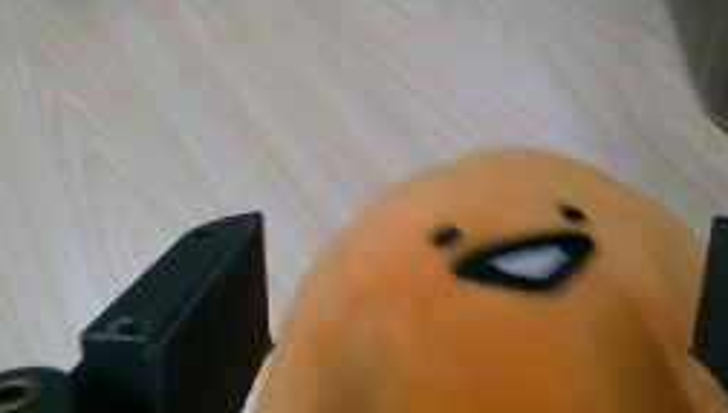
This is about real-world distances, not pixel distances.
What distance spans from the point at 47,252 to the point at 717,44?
267 millimetres

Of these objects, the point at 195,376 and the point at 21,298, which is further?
the point at 21,298

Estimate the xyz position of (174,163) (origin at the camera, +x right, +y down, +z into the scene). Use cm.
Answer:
(-7.9, -1.8, 27.5)

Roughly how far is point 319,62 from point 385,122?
50 millimetres

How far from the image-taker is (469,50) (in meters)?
0.279

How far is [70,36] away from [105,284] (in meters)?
0.150

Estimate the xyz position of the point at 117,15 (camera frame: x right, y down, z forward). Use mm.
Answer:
(-125, -98, 333)

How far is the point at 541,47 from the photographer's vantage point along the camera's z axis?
0.272 m

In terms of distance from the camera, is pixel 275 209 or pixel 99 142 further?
pixel 99 142

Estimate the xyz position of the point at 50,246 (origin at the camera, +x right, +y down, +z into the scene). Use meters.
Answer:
(-0.125, 0.016, 0.264)

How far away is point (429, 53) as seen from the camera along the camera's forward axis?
282mm

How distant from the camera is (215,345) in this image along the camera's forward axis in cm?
8.1

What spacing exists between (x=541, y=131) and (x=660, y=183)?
1.97 inches

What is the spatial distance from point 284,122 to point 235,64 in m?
0.046

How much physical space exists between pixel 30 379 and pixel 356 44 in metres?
0.246

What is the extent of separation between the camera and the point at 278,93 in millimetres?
285

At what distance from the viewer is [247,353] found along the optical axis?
0.092 meters

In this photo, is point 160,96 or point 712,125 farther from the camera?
point 160,96

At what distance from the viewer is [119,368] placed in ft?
0.222

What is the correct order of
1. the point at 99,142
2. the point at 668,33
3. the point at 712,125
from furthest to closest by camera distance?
the point at 99,142, the point at 668,33, the point at 712,125

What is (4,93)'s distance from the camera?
316mm

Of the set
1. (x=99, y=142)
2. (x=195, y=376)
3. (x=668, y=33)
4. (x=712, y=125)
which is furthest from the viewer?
(x=99, y=142)

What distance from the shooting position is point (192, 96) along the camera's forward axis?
0.964 ft
